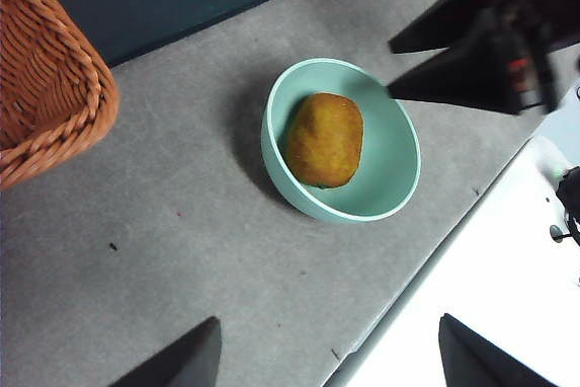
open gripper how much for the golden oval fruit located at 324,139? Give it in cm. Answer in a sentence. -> I'd say 5.6 centimeters.
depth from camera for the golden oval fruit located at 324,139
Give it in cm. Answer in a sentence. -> It's 31.6 centimeters away.
